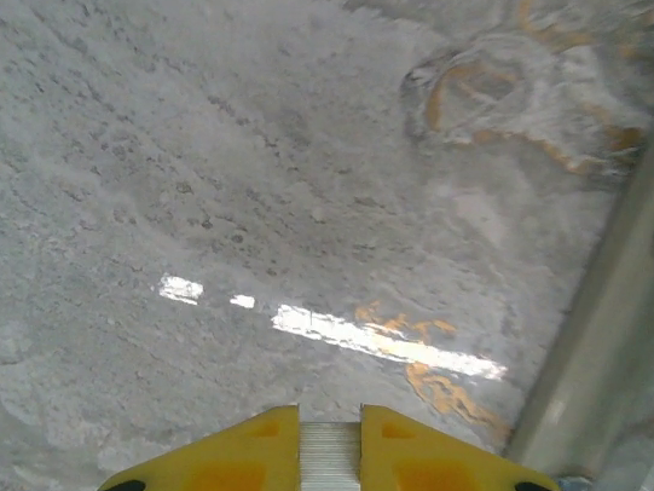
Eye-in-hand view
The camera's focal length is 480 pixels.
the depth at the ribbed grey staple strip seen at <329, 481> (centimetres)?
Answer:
~9.6 cm
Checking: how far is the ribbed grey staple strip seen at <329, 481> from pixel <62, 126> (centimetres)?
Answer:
~9.9 cm
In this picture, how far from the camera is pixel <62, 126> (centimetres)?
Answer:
~10.9 cm
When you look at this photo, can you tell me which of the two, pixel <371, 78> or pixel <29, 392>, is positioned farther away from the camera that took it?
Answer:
pixel <29, 392>
